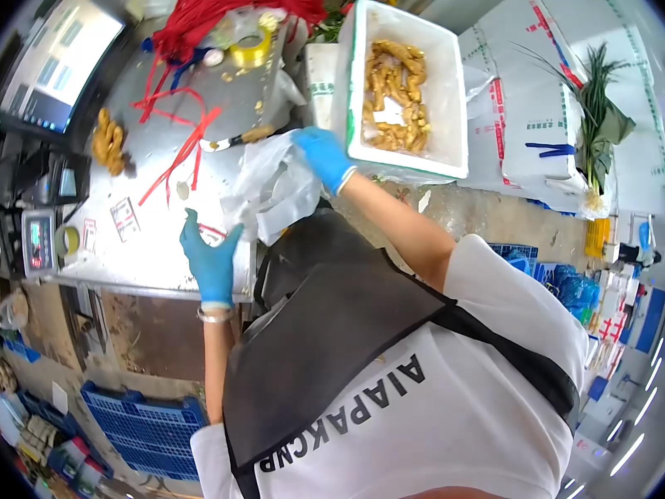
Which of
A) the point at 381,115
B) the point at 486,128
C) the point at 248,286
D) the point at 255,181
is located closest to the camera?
the point at 255,181

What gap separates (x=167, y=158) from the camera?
0.506m

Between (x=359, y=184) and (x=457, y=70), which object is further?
(x=457, y=70)

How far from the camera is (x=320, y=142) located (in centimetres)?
37.5

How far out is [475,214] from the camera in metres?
1.747

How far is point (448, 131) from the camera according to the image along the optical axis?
66.4cm

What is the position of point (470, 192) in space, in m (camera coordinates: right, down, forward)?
(1.029, -0.423, 1.677)

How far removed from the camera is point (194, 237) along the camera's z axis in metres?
0.359

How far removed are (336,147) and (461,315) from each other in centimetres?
30.7

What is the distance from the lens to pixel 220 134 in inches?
21.57

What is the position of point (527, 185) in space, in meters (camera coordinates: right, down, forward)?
(0.923, -0.304, 0.923)

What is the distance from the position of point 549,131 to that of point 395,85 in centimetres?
66.6

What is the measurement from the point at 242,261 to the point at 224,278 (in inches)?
10.05

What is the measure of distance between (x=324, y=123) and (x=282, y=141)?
380mm

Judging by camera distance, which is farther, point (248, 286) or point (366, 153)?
point (248, 286)

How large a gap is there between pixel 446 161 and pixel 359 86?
0.325m

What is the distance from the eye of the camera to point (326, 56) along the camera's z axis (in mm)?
680

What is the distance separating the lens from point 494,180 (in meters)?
1.110

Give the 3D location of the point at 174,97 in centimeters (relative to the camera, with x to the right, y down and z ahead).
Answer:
(-41.6, -39.1, 48.3)

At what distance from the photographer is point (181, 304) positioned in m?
0.727

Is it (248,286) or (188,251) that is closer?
(188,251)

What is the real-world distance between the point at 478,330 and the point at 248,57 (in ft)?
2.448

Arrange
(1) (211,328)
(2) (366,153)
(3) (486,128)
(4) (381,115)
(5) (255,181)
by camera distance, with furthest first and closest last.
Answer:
(3) (486,128) > (4) (381,115) > (2) (366,153) > (5) (255,181) > (1) (211,328)
